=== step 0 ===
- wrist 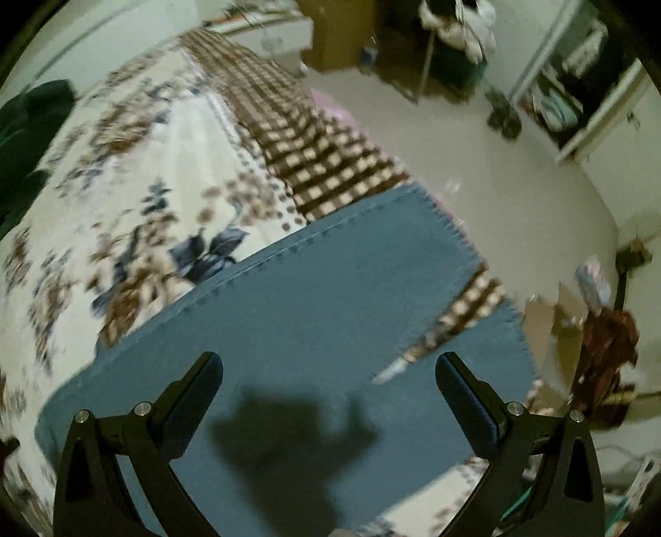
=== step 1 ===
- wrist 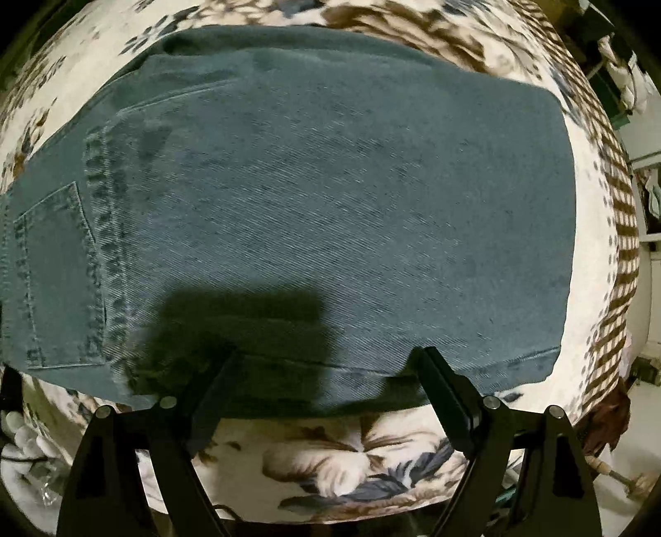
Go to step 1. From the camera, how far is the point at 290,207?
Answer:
97 millimetres.
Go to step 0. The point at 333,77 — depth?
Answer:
1120 millimetres.
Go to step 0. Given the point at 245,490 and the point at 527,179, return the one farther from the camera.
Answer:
The point at 527,179.
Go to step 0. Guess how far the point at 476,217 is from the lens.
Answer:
865 millimetres.
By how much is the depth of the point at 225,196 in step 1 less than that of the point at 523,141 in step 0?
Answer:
1063 millimetres.
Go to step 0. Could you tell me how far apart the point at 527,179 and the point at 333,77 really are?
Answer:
1241 millimetres.
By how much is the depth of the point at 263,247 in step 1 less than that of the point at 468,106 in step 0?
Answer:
1085 millimetres.
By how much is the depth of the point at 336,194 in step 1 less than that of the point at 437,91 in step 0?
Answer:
1090 millimetres.
